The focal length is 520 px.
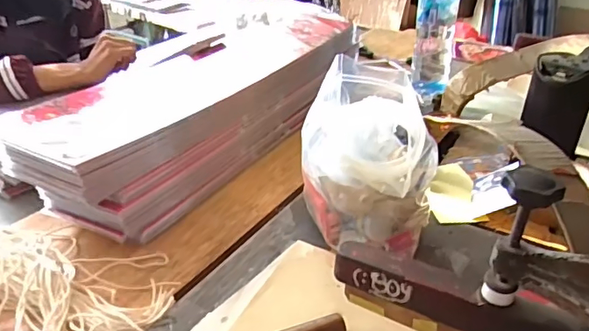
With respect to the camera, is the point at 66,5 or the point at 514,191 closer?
the point at 514,191

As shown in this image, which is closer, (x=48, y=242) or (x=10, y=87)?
(x=48, y=242)

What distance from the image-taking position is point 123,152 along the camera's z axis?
1.697 feet

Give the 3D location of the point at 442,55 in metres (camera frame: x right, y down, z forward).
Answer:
(0.248, -0.183, 0.867)

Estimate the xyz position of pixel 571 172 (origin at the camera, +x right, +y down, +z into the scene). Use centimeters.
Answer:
(23.8, 0.6, 42.9)

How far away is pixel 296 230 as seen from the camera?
1.839 ft

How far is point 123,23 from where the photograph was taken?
101.56 inches

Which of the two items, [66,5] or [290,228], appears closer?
[290,228]

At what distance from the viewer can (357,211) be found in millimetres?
479

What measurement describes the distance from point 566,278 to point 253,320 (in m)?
0.256

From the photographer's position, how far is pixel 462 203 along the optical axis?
609mm

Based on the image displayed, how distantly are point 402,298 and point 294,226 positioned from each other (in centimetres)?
20.1

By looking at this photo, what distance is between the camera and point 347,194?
18.79 inches

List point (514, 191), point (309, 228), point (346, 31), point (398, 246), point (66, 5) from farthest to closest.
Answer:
point (66, 5), point (346, 31), point (309, 228), point (398, 246), point (514, 191)

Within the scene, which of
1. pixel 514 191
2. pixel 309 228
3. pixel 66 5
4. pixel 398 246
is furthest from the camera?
pixel 66 5

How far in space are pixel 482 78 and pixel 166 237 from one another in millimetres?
474

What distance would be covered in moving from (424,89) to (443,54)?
3.18 inches

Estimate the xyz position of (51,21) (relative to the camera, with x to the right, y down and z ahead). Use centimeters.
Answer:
(-51.8, -30.6, 119.2)

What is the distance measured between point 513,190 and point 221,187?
40.6cm

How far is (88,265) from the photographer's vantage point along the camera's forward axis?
0.504m

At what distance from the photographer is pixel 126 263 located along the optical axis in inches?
20.36

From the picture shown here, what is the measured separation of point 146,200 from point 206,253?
8.0cm

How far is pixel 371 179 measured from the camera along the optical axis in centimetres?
46.0
